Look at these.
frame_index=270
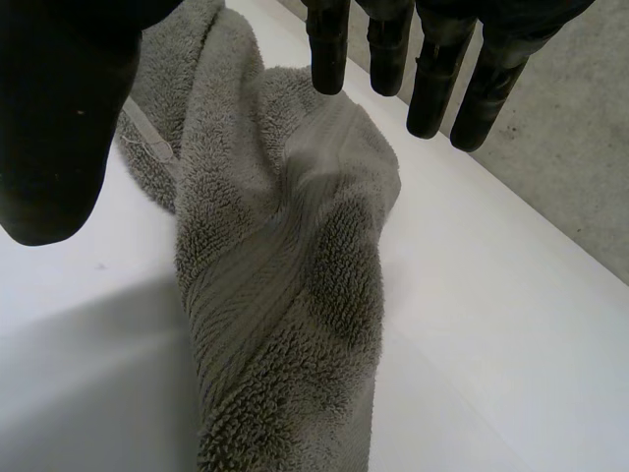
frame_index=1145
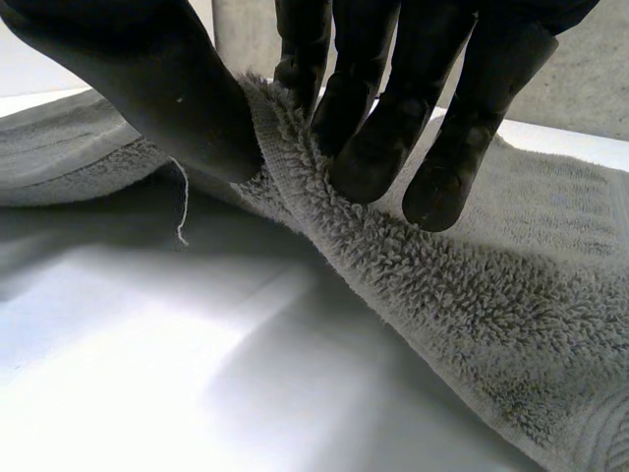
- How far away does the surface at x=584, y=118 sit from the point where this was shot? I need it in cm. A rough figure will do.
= 53
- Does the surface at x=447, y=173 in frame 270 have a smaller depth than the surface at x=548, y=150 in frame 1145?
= No.
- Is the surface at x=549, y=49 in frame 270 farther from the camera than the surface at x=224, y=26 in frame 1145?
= No.
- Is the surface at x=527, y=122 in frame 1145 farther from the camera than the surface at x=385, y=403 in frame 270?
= Yes.
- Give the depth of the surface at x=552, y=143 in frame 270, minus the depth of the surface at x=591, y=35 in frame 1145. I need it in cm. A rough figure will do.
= 13
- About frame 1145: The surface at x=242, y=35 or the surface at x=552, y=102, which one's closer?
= surface at x=552, y=102
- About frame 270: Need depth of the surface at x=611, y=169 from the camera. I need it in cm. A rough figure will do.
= 59
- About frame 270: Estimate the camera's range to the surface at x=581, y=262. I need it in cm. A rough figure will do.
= 59
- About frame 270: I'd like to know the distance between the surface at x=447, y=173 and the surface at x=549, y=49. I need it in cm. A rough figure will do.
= 26
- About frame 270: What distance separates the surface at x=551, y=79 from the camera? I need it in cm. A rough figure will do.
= 60
